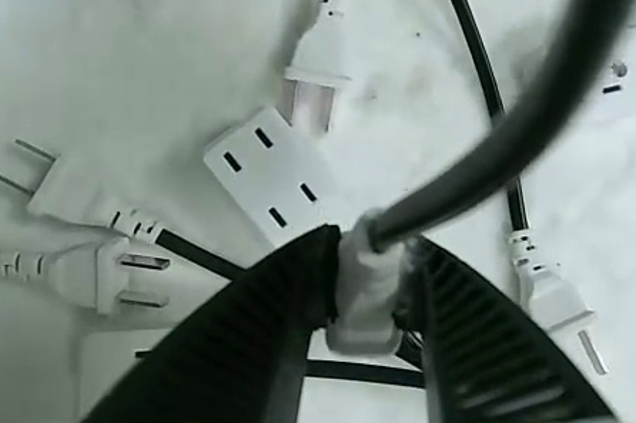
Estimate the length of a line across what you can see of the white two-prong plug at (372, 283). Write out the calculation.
True size ≈ 1.2 cm
Edge pixels: (338, 279), (401, 287)
Apparent size = √((401 − 338)² + (287 − 279)²) = 64 px
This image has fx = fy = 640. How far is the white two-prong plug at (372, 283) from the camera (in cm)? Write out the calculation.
Depth = focal length × true size ÷ apparent size = 640 × 1.2 ÷ 64 = 12.0 cm
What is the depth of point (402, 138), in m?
0.22
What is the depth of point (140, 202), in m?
0.21
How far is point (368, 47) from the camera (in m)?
0.23
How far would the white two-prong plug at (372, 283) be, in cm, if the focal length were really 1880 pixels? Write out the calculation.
Depth = focal length × true size ÷ apparent size = 1880 × 1.2 ÷ 64 = 35.2 cm
